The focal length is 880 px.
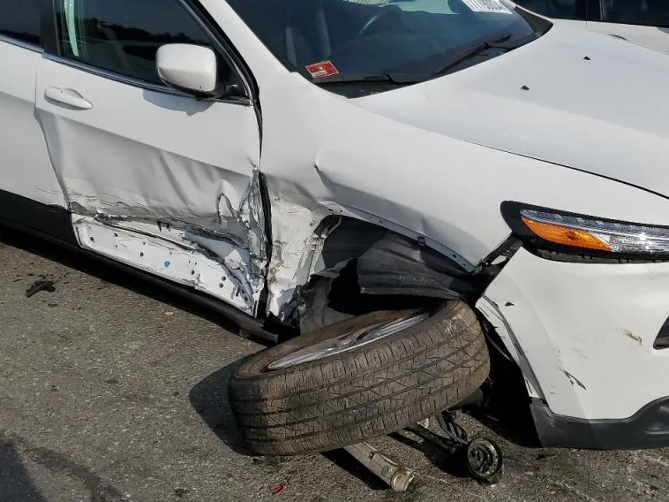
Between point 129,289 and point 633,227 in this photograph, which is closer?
point 633,227

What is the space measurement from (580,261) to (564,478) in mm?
844

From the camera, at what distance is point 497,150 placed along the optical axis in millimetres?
2639

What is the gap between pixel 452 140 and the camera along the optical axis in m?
2.71

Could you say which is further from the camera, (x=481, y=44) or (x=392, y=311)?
(x=481, y=44)

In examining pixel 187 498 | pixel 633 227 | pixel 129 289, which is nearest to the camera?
pixel 633 227

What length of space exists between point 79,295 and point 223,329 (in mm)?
894

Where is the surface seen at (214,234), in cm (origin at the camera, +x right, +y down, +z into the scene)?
(-47, -7, 346)

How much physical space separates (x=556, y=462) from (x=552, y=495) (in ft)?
0.59

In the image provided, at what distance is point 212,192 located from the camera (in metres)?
3.31

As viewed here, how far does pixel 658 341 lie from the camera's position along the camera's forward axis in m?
2.48

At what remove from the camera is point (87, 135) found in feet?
12.1

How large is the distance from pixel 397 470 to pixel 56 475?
1.15 m

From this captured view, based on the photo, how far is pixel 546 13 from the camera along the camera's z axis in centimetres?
697

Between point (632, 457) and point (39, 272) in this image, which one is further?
point (39, 272)

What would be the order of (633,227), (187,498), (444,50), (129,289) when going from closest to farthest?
(633,227)
(187,498)
(444,50)
(129,289)

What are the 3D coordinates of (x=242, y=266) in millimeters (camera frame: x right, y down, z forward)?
(-350, 58, 3350)

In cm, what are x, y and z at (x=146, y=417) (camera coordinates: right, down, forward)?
(-71, 62, 334)

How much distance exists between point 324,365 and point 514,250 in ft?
2.13

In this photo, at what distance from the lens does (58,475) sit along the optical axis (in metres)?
2.99

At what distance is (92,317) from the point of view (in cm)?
417

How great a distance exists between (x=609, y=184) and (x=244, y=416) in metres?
1.32

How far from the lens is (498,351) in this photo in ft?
8.91
